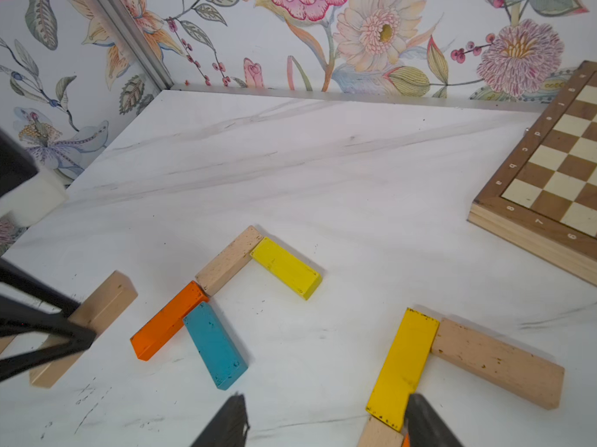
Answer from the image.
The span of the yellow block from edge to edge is 3.0 cm.
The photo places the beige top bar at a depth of 22.9 cm.
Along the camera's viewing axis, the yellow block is 24.6 cm out.
